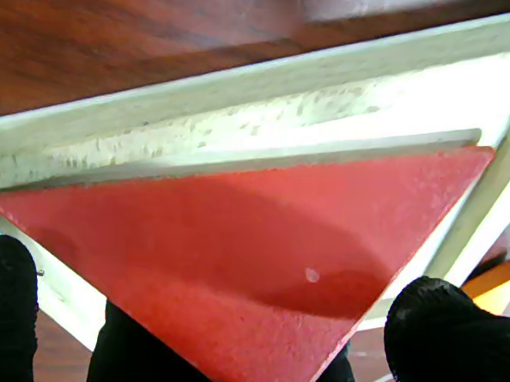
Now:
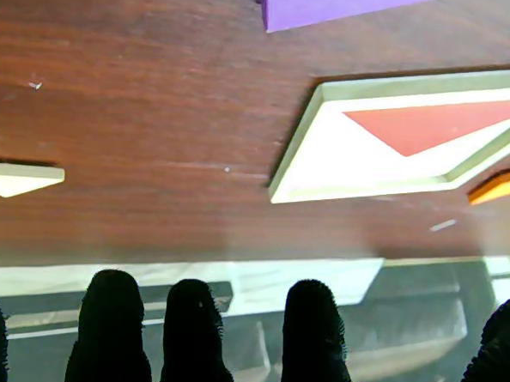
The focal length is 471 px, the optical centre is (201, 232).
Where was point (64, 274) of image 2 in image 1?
out of view
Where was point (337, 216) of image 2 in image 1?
hidden
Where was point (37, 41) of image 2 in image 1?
out of view
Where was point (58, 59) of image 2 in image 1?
out of view
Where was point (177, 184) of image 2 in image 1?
out of view
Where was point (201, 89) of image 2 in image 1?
out of view
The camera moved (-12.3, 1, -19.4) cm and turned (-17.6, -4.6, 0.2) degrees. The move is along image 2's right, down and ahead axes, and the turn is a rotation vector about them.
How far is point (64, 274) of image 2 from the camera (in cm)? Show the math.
In image 1: out of view, so can't triangulate
Depth ≈ 61.8 cm
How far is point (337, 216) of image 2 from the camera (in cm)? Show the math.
In image 1: hidden, so can't triangulate
Depth ≈ 51.4 cm
